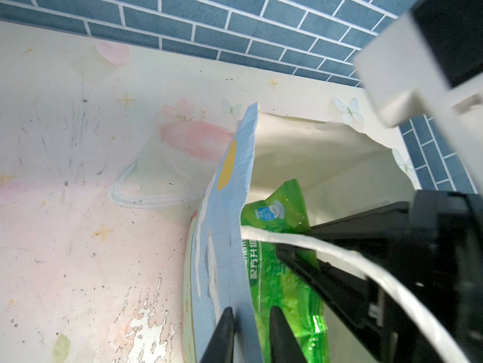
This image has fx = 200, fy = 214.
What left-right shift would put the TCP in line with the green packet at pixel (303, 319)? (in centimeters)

3.1 cm right.

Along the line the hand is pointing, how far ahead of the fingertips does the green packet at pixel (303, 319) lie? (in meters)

0.013 m.

